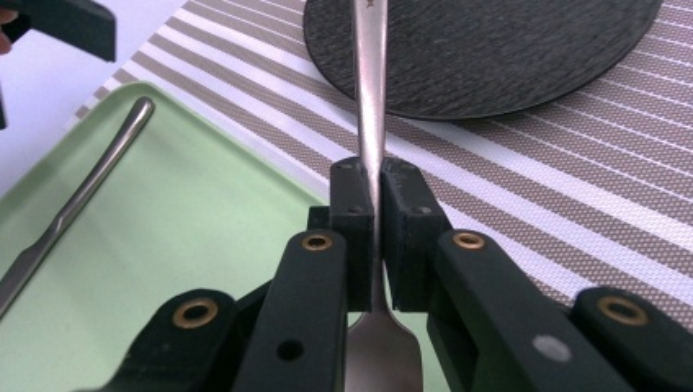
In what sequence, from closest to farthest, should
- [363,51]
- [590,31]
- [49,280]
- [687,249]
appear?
[363,51] → [687,249] → [590,31] → [49,280]

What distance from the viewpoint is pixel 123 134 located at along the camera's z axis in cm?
26.5

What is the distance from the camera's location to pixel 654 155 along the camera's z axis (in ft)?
0.561

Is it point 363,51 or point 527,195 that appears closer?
point 363,51

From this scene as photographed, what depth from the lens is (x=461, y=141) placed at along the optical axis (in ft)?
0.659

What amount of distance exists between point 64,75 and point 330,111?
28.4cm

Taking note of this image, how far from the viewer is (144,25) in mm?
340

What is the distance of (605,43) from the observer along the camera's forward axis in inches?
7.11

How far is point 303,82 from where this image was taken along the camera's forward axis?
25.2 cm

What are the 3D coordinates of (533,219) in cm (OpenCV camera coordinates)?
(9.3, 1.1, 17.3)

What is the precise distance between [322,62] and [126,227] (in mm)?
168

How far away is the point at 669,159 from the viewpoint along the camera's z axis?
0.553ft

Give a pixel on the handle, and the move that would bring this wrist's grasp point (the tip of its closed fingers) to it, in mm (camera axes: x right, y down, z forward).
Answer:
(371, 98), offset (-2, -35, -17)

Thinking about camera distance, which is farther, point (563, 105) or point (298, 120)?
point (298, 120)

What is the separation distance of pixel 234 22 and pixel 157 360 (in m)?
0.315

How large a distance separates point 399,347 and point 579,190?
0.438ft

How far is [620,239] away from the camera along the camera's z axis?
0.160m

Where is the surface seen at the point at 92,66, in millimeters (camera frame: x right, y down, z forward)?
(-239, -124, 332)
